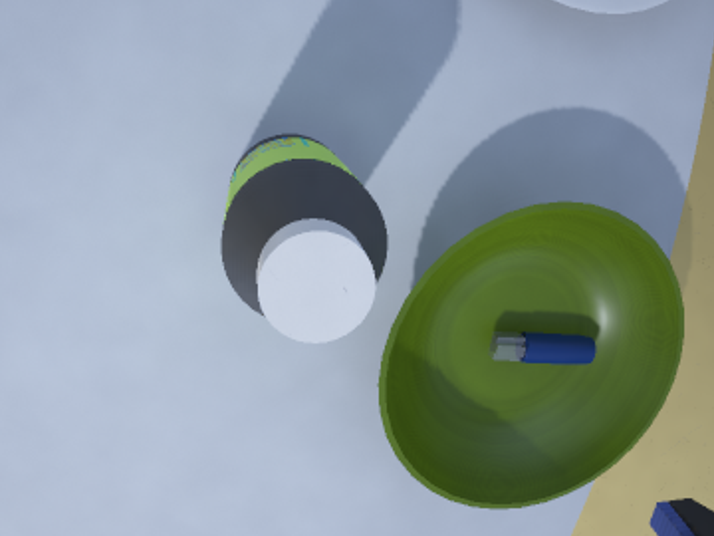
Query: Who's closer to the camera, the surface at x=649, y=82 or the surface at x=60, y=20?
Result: surface at x=60, y=20
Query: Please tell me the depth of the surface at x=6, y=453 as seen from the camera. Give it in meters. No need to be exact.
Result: 0.30
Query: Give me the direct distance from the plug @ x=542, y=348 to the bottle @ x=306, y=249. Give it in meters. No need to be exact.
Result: 0.18
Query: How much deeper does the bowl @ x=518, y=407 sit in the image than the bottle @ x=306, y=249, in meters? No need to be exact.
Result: 0.16
